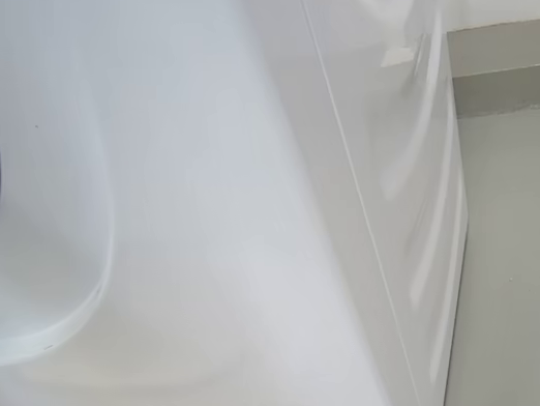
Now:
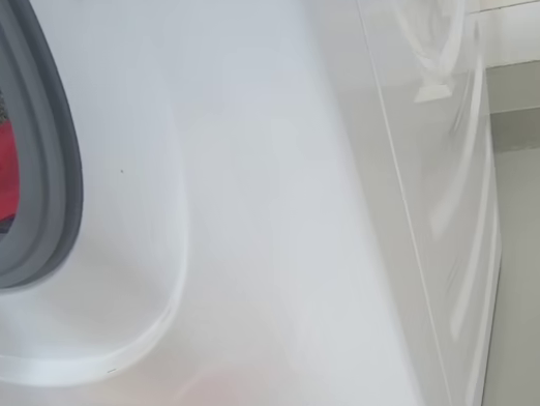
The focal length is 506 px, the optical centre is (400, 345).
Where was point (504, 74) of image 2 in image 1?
[467, 36]
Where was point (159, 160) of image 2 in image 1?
[74, 113]
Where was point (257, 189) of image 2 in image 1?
[180, 142]
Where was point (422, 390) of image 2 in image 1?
[377, 361]
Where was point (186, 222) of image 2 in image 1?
[108, 182]
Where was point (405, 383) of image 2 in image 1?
[357, 353]
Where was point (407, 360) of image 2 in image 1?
[358, 329]
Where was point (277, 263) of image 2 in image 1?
[211, 226]
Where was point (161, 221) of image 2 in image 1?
[84, 182]
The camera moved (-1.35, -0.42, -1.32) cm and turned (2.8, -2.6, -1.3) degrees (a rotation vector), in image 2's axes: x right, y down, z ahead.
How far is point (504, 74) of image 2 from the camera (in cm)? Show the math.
Same point in image 1: (467, 36)
Lens distortion: small
Without the rotation = (467, 36) rotated by (-2.8, 2.6, 1.3) degrees = (495, 69)
Shift in x = 495 − 504 = -9 px, too small to triangulate
Depth by eye ≈ 93.7 cm
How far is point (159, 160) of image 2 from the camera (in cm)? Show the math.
Same point in image 1: (74, 113)
Lens distortion: too large to triangulate
Depth by eye ≈ 22.5 cm
